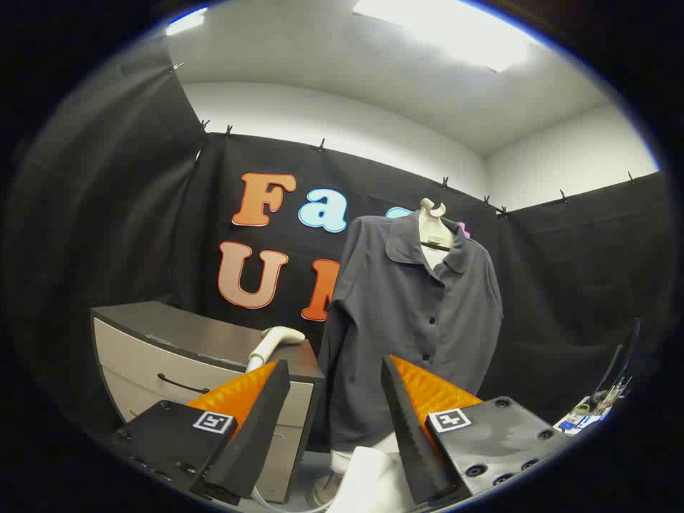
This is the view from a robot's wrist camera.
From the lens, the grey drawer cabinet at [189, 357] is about 35.2cm away.
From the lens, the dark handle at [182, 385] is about 32.6cm away.
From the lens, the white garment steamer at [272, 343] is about 48.8cm away.
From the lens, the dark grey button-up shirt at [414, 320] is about 50.2cm away.
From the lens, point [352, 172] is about 130.7cm away.
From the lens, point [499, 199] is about 200.4cm away.
